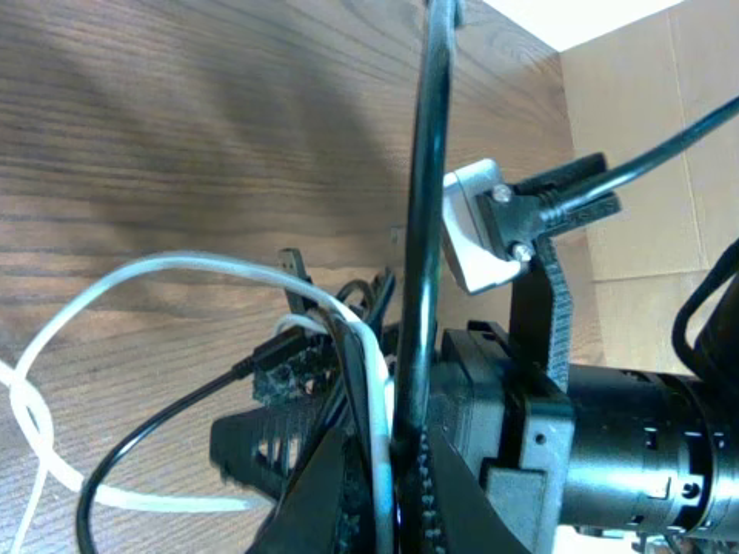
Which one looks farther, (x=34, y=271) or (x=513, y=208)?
(x=34, y=271)

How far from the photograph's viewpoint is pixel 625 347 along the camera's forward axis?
848 mm

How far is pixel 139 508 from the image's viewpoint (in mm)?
273

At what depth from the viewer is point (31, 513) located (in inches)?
9.33

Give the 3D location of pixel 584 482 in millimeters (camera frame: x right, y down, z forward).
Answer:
(69, 66, 156)

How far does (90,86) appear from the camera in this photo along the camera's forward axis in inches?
10.92

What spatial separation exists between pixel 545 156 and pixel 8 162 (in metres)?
0.70

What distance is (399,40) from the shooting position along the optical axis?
50.4 centimetres

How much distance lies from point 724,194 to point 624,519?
755 millimetres

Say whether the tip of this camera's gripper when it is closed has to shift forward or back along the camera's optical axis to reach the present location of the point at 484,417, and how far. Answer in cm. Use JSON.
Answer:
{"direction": "forward", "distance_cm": 4.3}

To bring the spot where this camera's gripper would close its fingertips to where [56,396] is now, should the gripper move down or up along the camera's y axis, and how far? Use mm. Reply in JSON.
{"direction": "down", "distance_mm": 25}

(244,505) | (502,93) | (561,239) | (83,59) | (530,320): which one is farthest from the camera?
(561,239)

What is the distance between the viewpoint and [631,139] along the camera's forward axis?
802mm

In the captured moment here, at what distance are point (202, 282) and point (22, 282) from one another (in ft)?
0.31

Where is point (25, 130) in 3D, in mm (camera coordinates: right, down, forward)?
(-170, -73, 252)

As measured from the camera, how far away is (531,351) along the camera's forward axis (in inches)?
6.65

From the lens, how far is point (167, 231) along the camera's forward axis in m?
0.30

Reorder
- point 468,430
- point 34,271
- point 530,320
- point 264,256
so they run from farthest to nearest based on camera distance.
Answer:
point 264,256
point 34,271
point 530,320
point 468,430

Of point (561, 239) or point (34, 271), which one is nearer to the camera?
point (34, 271)

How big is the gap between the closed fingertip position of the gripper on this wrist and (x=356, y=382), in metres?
0.01

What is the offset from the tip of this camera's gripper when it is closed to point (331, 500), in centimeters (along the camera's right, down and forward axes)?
(-0.8, -0.4, -2.9)

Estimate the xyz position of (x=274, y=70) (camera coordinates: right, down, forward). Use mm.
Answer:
(-70, -155, 376)

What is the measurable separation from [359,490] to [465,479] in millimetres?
18

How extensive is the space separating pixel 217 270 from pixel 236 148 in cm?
8.6

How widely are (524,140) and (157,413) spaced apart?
61.6cm

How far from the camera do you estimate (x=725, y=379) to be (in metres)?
0.15

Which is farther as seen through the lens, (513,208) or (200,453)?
(200,453)
